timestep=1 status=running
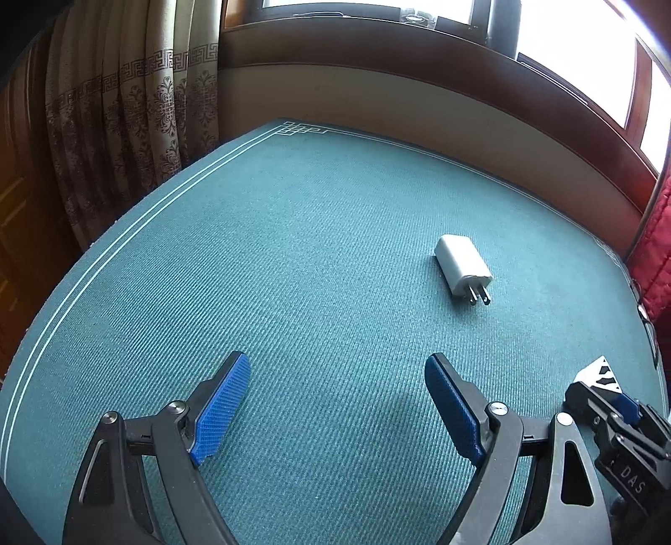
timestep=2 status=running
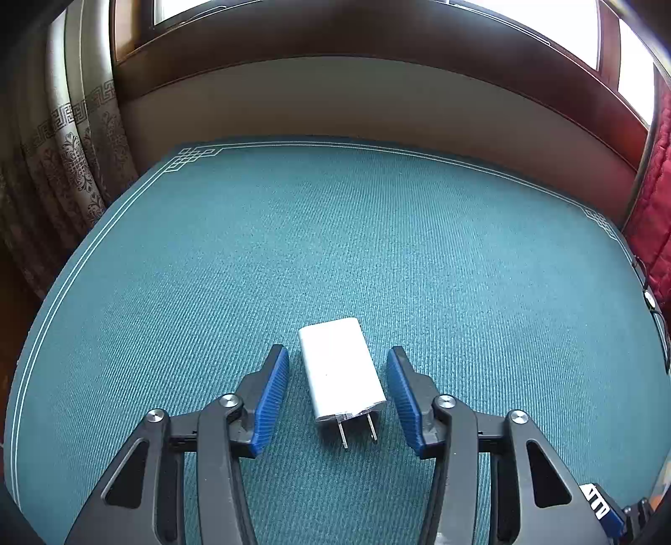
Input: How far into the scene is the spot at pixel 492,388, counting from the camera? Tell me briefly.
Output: I'd say 4.4 inches.
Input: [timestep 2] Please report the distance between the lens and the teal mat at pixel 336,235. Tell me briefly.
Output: About 7.1 inches from the camera.
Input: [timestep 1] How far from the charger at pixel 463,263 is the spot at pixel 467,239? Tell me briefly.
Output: About 1.3 inches, straight-line.
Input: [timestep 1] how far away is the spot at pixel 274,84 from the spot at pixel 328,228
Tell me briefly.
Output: roughly 17.3 inches
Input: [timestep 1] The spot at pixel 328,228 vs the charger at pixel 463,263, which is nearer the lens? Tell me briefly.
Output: The charger at pixel 463,263, I think.
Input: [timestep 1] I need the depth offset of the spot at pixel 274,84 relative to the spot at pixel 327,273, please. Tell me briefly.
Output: The spot at pixel 274,84 is farther by 9.3 inches.
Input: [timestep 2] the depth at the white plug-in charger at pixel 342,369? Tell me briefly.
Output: It's about 4.0 inches away.
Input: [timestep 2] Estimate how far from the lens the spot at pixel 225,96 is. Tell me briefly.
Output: 11.8 inches.
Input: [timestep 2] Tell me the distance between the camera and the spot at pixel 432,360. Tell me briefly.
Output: I'd estimate 4.9 inches.
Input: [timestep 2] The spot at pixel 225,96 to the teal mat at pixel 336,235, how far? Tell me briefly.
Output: Around 13.2 inches.
